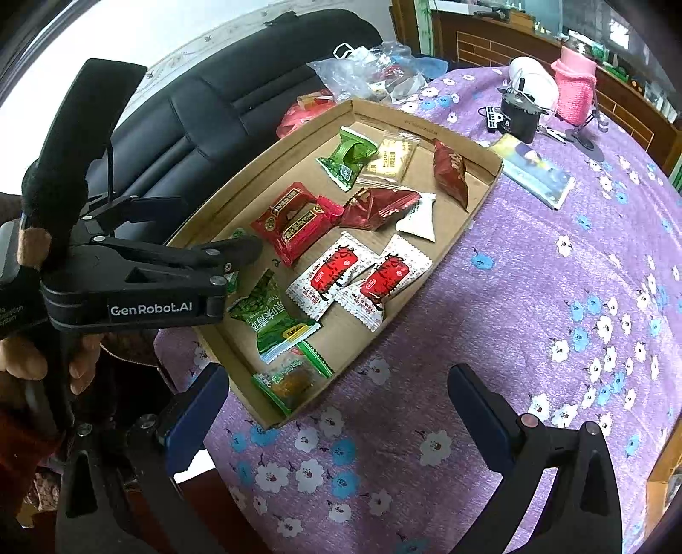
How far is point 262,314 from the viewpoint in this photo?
18.5 cm

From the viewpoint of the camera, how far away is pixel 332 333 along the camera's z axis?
200mm

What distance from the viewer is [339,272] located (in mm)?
202

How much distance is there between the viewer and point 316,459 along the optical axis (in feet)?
0.534

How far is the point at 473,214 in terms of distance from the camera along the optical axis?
212 millimetres

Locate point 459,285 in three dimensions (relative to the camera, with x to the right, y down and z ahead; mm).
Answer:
(98, -2, 197)

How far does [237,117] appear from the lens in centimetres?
79.4

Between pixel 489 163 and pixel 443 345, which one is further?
pixel 489 163

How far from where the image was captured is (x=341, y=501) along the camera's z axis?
0.472 ft

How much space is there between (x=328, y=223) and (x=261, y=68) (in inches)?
39.66

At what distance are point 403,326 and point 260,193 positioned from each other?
0.209 meters

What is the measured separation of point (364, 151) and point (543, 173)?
0.716ft

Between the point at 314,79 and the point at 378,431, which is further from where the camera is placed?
the point at 314,79

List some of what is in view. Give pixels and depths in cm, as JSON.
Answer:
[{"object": "purple flowered cloth table cover", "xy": [533, 298], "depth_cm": 17.6}]

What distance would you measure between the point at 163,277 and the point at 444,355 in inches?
7.08

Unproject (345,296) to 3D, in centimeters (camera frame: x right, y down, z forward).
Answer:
(0.5, 0.6, 19.5)

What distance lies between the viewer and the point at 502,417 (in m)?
0.063

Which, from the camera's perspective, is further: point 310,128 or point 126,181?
point 126,181
